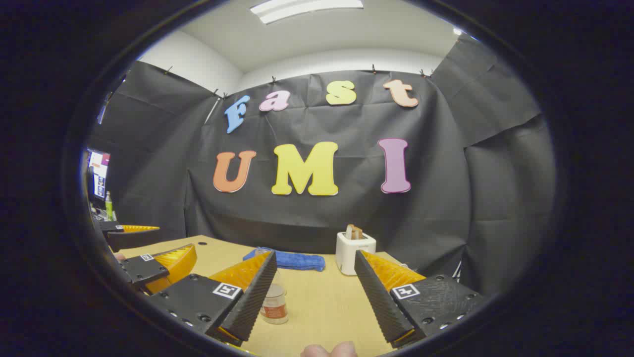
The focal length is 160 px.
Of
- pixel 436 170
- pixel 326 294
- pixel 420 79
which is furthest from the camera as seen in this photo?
pixel 420 79

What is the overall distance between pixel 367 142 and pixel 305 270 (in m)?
0.756

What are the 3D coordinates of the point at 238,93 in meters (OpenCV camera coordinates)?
(-0.806, -1.029, 1.231)

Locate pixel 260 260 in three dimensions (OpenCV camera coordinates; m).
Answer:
(-0.051, 0.079, 0.121)

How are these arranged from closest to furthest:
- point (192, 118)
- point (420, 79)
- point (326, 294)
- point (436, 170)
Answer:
point (326, 294)
point (436, 170)
point (420, 79)
point (192, 118)

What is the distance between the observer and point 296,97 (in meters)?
0.987

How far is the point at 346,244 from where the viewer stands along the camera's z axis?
521 mm

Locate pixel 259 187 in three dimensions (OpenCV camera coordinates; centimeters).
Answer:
(-32.8, 3.0, 85.4)

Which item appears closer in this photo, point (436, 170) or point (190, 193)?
point (436, 170)

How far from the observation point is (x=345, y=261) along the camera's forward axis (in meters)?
0.510

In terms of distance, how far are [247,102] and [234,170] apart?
74.0 cm

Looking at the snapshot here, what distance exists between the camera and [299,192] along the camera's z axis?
0.791 m

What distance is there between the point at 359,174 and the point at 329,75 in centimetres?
95.2

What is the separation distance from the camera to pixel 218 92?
1364 mm

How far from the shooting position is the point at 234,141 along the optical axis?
3.353 ft

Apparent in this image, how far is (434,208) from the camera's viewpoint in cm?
60.6

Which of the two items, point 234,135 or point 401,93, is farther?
point 234,135

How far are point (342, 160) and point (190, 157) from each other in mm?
1246

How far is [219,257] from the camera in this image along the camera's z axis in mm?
563

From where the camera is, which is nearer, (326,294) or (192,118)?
(326,294)

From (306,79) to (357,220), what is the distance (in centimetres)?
121.4

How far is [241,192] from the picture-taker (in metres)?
0.872

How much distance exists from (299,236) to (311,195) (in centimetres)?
24.4
